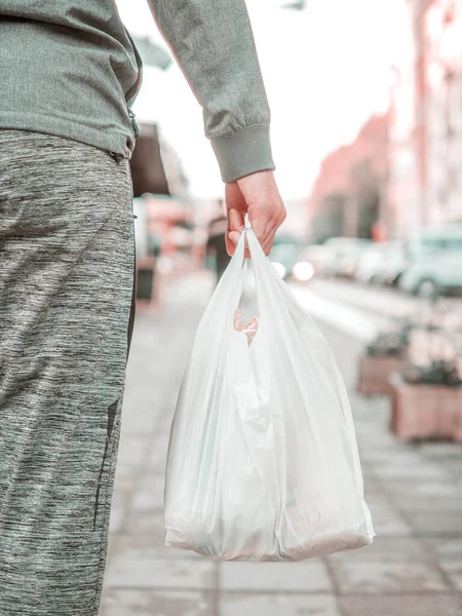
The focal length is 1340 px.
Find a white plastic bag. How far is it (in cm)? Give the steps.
Position in the image: (263, 435)
Edge pixels: (247, 229), (272, 559)
Size in the image = √((272 − 247)² + (559 − 229)²) = 331 px
True size ≈ 50.3 cm
Depth = focal length × true size / size in the image = 1340 × 50.3 / 331 = 203.6 cm
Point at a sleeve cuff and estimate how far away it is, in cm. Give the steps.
Position in the image: (243, 153)
Edge pixels: (219, 164), (269, 141)
Size in the image = √((269 − 219)² + (164 − 141)²) = 55 px
True size ≈ 8.1 cm
Depth = focal length × true size / size in the image = 1340 × 8.1 / 55 = 197.3 cm
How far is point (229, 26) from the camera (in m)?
1.923
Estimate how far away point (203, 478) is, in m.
2.013
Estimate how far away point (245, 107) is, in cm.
194.2
